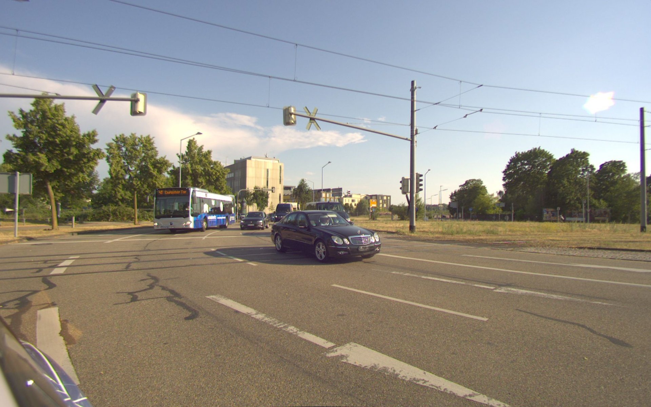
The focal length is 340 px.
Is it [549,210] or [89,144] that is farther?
[549,210]

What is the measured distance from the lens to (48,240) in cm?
1884

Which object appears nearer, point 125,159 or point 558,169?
point 125,159

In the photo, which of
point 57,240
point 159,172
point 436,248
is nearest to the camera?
point 436,248

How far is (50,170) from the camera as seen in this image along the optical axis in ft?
72.6

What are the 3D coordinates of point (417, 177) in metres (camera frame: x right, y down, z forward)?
(5.63, -1.42, 19.58)

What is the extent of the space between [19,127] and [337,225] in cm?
2341

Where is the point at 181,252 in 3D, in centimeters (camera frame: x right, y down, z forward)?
(-503, 178, 1226)

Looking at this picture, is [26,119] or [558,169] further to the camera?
[558,169]

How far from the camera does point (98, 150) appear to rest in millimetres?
23713

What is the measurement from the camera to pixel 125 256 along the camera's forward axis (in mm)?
11345

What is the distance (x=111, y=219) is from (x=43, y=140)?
29.2 metres

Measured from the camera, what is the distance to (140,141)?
34136mm

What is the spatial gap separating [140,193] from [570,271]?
36.8 m

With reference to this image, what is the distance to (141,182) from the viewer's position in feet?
107

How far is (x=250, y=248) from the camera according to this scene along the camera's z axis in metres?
13.7

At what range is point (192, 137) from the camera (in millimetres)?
38070

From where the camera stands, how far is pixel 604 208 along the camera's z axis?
72838 millimetres

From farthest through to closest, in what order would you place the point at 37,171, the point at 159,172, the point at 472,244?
the point at 159,172 > the point at 37,171 > the point at 472,244

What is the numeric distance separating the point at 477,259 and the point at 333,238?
14.8ft

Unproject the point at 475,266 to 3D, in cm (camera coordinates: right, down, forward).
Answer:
(409, 165, 893)

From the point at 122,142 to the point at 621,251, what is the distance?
38244 mm

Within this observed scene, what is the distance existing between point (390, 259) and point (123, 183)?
30.2m
